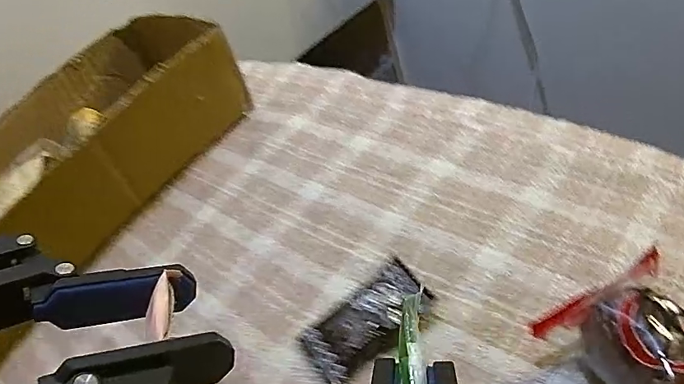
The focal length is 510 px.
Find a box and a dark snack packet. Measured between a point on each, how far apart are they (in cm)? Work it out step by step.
Box: pixel (166, 85), depth ≈ 24.4 cm
Dark snack packet: pixel (359, 326), depth ≈ 17.7 cm
Gap across the image ≈ 16.2 cm
Depth gap = 24.4 - 17.7 = 6.7 cm
Straight-line distance = √(gap across the image² + depth gap²) = √(16.2² + 6.7²) = 17.5 cm
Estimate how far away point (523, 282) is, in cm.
18.7
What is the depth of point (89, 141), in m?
0.218
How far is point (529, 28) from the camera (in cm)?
62.1
